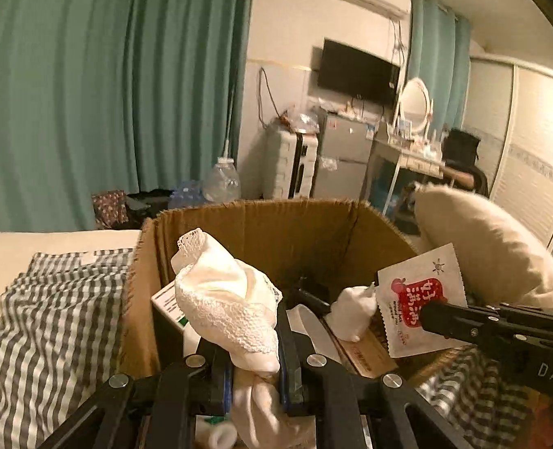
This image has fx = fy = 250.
Hey, which is nearer the camera, point 389,61 or point 153,393?
point 153,393
Of point 428,246 and point 330,309, which sits deeper in the scene?
point 428,246
Point 194,216 nearer to the lens than point 255,93?
Yes
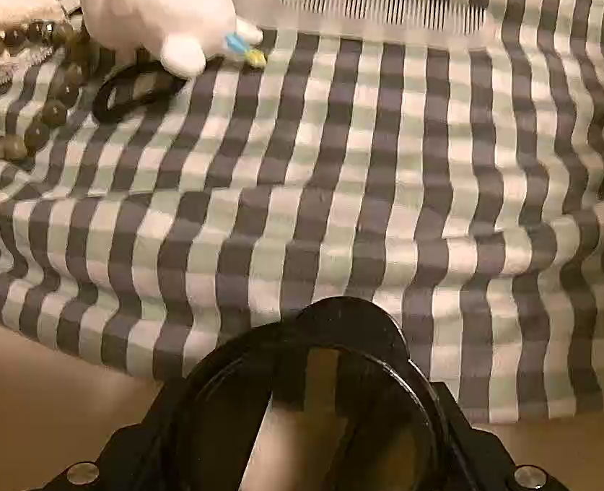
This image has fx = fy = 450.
Hey, which is nearer the camera, point 377,363 or point 299,179?
point 377,363
Of point 423,11 and point 328,433, which sits deeper in the scene?
point 423,11
Point 213,188 nearer to the lens than point 457,370?
No
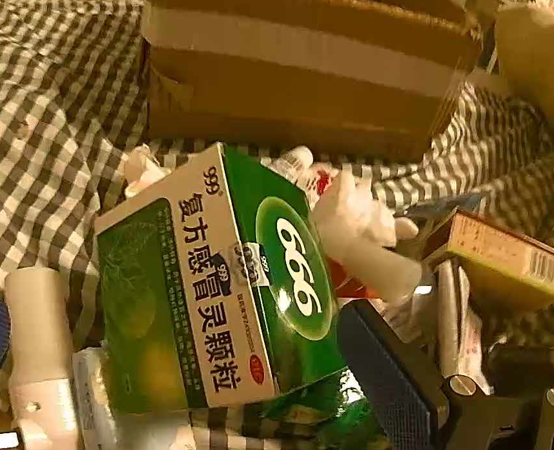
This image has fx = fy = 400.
Hey, which is nearer the camera, point 71,325 or point 233,110?
point 71,325
Of point 388,341 and point 472,265, which sits deeper in the scene?
point 472,265
Point 201,303 nearer to the lens than point 14,287?
Yes
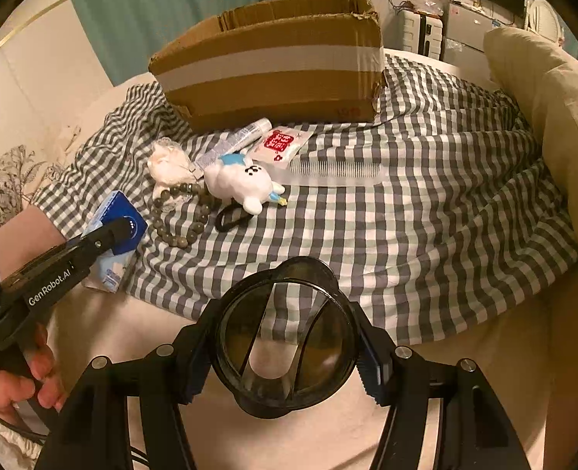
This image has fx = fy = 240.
Hey, which is nearer the camera, point 452,405 or point 355,370?
point 452,405
Of point 315,176 and point 485,243, which sits deeper in the scene?
point 315,176
Point 399,204 nearer to the lens than point 100,143?
Yes
